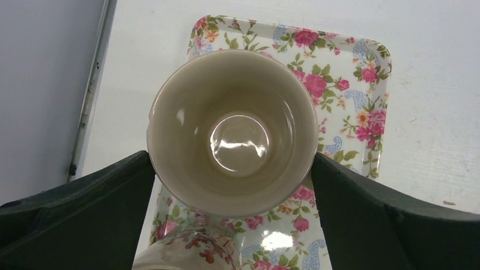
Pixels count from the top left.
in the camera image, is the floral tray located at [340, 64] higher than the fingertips yes
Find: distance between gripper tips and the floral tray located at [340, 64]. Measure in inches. 7.8 in
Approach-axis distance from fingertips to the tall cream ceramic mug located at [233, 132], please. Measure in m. 0.014 m
